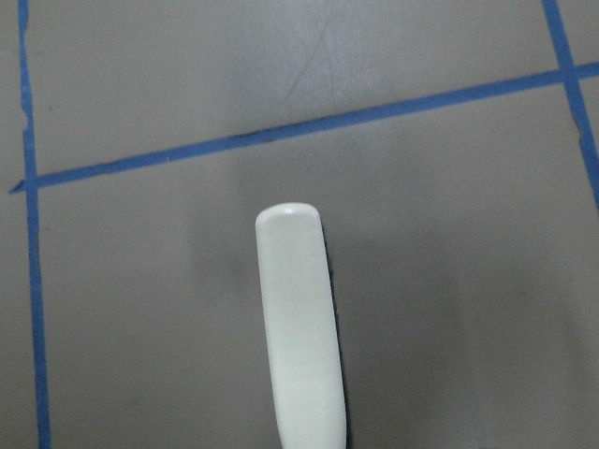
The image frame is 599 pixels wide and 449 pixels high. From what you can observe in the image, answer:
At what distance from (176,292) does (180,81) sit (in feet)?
0.53

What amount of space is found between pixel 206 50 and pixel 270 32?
0.169ft

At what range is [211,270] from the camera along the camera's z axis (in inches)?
12.27

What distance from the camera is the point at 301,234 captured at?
250mm

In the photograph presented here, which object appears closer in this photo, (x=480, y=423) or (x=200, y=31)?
(x=480, y=423)

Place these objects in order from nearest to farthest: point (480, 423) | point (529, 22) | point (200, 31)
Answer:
point (480, 423) → point (529, 22) → point (200, 31)

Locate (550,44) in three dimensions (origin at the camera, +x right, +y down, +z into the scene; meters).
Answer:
(0.175, -0.125, 0.301)

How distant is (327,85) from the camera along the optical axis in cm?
31.9

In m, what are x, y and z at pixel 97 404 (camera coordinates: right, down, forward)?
(-0.145, 0.130, 0.309)

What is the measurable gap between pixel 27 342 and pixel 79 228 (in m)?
0.09

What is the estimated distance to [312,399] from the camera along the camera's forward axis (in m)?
0.24

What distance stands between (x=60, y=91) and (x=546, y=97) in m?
0.37

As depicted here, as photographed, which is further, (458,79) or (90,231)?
(90,231)

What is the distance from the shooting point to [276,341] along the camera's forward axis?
244 mm

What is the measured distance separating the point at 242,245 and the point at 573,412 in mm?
238

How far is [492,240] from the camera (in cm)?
28.9

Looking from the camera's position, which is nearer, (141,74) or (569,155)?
(569,155)

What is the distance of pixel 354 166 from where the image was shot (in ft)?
1.01

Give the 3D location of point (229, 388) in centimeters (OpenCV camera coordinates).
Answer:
(-4.9, 11.4, 29.8)

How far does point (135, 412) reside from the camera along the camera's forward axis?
0.30 meters

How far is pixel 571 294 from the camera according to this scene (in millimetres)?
278

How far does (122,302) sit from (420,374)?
21.6cm

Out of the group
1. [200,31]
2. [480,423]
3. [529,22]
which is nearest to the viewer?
[480,423]
